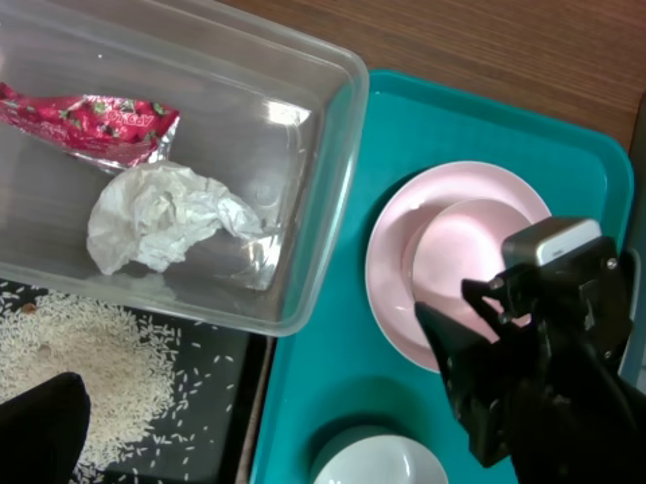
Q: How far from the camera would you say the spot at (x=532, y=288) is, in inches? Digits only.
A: 8.1
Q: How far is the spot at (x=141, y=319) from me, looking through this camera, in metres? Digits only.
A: 0.347
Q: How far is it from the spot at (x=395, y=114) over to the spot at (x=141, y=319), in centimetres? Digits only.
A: 27.7
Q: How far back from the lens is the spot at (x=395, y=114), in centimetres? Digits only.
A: 39.0
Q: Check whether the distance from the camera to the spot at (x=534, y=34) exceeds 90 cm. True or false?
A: False.
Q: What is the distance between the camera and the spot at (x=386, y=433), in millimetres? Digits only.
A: 364
